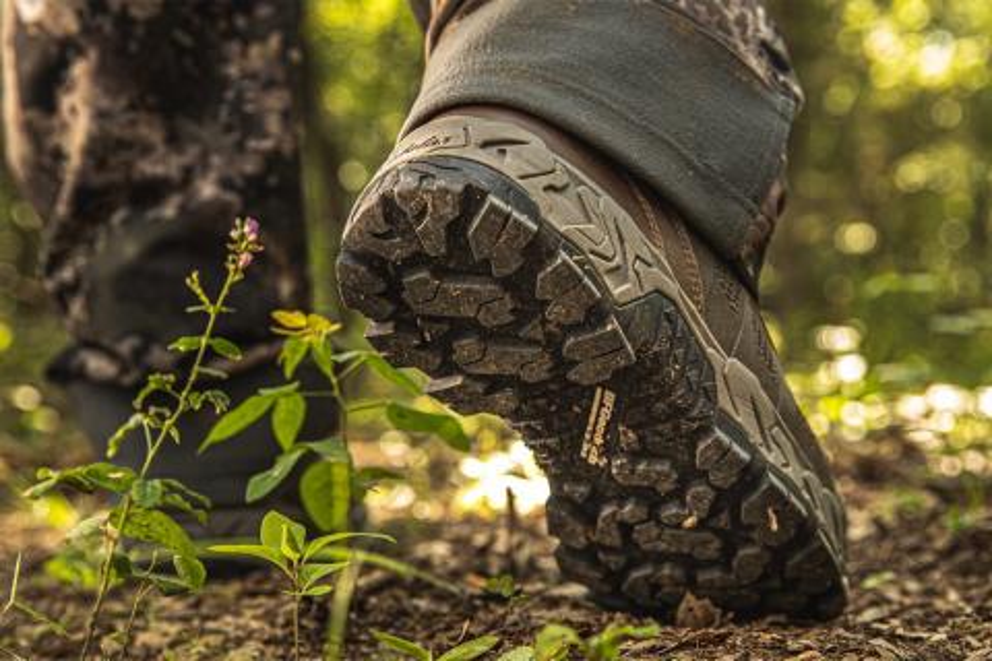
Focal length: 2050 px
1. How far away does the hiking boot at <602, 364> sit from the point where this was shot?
approx. 83.0 cm
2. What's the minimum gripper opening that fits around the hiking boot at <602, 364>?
approx. 10.8 cm
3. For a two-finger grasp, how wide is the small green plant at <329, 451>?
approx. 9.5 cm
